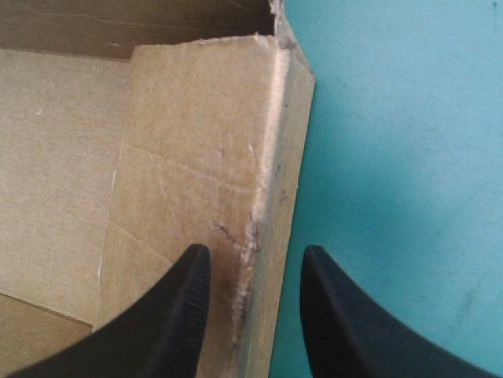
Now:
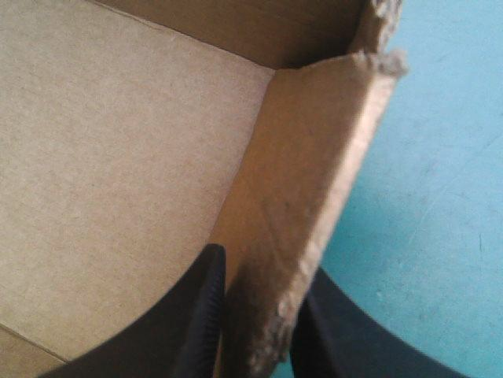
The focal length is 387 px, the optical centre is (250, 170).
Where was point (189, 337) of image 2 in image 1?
on the gripper
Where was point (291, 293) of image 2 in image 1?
moved
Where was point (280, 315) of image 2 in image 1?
moved
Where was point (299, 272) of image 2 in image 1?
moved
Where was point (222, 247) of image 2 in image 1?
on the gripper
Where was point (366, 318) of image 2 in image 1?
on the gripper
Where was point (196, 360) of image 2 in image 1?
on the gripper
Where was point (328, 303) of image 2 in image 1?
on the gripper
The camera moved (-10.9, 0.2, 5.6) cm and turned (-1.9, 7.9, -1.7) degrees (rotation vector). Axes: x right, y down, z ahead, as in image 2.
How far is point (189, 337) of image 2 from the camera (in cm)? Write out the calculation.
Match in image 1: it moves with the camera, so can't triangulate
Depth by eye ≈ 7.1 cm
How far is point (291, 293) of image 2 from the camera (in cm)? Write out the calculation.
Match in image 1: it moved, so can't triangulate
Depth by eye ≈ 8.2 cm
